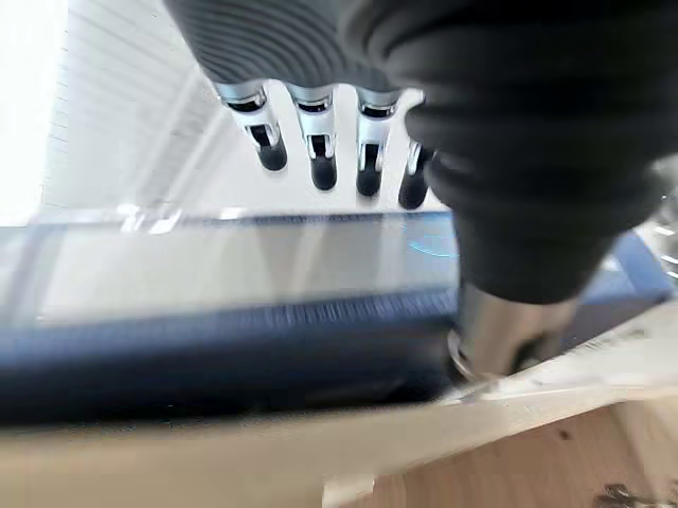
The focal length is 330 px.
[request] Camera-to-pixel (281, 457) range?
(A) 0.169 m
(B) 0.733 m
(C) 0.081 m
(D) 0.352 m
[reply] (C) 0.081 m
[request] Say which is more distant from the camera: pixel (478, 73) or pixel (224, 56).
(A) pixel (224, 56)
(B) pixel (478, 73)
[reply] (A) pixel (224, 56)
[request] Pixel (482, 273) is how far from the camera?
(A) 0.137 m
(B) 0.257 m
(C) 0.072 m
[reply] (C) 0.072 m
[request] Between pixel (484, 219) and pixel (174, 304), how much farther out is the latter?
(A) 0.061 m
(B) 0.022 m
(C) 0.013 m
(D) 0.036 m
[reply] (D) 0.036 m
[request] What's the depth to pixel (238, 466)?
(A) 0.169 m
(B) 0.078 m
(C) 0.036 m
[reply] (B) 0.078 m
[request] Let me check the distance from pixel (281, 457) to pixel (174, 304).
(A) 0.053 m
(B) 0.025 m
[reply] (A) 0.053 m
